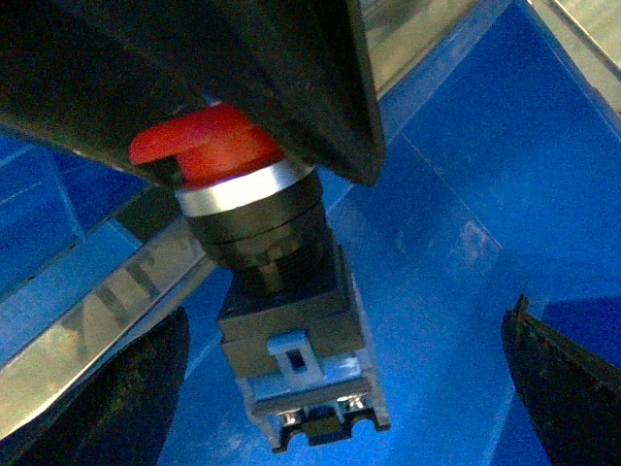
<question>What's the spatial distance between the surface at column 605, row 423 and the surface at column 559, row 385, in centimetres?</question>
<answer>~1.1 centimetres.</answer>
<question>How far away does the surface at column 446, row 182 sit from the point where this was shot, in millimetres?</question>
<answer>~435 millimetres.</answer>
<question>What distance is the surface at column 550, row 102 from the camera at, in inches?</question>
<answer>~12.3 inches.</answer>
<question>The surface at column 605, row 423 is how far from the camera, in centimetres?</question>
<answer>~7.0 centimetres.</answer>
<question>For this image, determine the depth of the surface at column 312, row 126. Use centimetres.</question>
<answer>~6.2 centimetres.</answer>
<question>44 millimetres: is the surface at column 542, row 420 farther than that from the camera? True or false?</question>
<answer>True.</answer>
